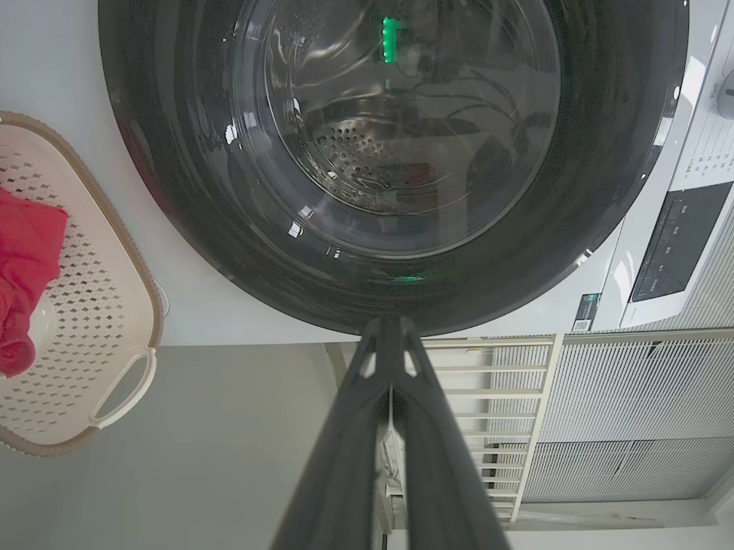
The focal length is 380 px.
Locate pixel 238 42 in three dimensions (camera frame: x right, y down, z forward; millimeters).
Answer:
(-111, -200, 320)

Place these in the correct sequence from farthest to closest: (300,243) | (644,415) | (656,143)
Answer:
(644,415), (300,243), (656,143)

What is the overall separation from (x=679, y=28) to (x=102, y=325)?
640 millimetres

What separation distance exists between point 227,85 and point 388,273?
0.242 metres

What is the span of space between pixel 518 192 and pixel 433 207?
3.54 inches

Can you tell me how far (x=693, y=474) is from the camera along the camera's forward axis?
1943 millimetres

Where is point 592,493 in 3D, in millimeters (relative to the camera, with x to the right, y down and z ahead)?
(1321, 1288, 2125)

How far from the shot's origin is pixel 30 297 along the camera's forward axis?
1.205 feet

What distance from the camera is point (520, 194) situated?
371mm

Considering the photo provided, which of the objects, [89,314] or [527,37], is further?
[89,314]

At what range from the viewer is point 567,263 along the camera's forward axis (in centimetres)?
36.9

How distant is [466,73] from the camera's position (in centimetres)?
34.1

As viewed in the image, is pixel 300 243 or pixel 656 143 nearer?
pixel 656 143

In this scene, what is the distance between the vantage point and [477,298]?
0.409 meters

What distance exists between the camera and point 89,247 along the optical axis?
0.439 m

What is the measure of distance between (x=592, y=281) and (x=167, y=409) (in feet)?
2.373

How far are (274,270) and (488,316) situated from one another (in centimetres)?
24.3

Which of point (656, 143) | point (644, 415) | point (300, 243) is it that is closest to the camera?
point (656, 143)

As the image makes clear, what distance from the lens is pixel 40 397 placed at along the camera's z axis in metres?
0.396

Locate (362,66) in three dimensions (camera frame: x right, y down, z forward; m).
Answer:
(-0.005, -0.203, 0.359)

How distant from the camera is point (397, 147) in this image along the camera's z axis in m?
0.393

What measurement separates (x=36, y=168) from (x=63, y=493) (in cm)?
40.7

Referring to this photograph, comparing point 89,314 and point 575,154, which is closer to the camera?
point 575,154
